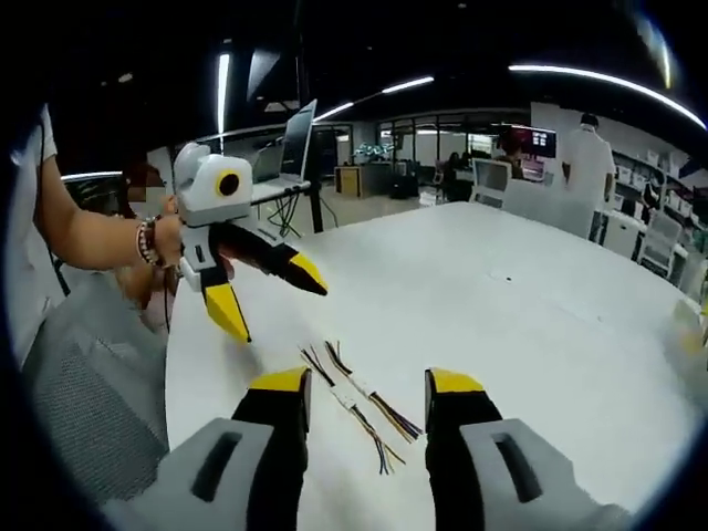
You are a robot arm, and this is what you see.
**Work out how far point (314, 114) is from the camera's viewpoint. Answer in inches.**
21.4 in.

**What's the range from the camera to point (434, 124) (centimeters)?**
464.0 cm or so.

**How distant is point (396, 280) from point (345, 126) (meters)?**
Close to 6.210 m.

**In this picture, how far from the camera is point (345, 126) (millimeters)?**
I'd say 5335 mm.

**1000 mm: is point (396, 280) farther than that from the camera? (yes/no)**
No

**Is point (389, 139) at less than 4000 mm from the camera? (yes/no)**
No

